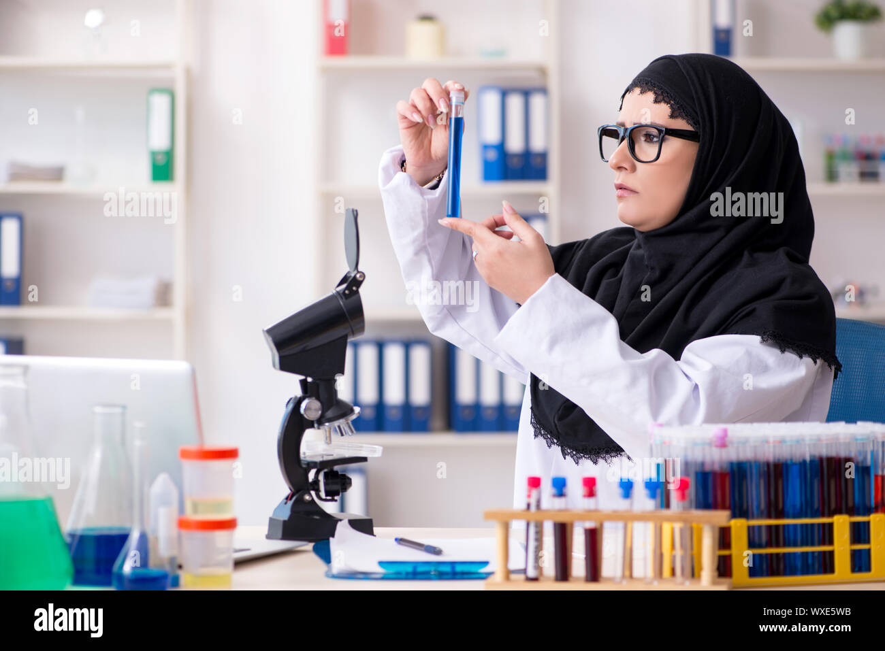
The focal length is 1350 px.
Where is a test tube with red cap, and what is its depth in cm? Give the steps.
Pixel: (590, 532)
Opposite edges: (589, 477), (592, 580)
Size in the image = √((592 − 589)² + (580 − 477)²) = 103 px
Physical size ≈ 10.1 cm
Depth = focal length × physical size / size in the image = 1350 × 10.1 / 103 = 132.4 cm
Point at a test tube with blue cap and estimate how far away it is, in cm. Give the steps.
Pixel: (455, 152)
Opposite edges: (453, 215), (457, 90)
Size in the image = √((457 − 453)² + (215 − 90)²) = 125 px
Physical size ≈ 15.8 cm
Depth = focal length × physical size / size in the image = 1350 × 15.8 / 125 = 170.6 cm
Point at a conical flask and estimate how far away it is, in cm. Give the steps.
Pixel: (101, 501)
Opposite edges: (90, 583), (114, 405)
Size in the image = √((114 − 90)² + (583 − 405)²) = 180 px
Physical size ≈ 18.3 cm
Depth = focal length × physical size / size in the image = 1350 × 18.3 / 180 = 137.2 cm
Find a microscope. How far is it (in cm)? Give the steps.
Pixel: (318, 401)
Opposite edges: (303, 539), (348, 208)
Size in the image = √((348 − 303)² + (539 − 208)²) = 334 px
Physical size ≈ 38.1 cm
Depth = focal length × physical size / size in the image = 1350 × 38.1 / 334 = 154.0 cm
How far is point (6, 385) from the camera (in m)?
1.348
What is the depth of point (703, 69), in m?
1.835
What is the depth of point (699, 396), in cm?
159.8
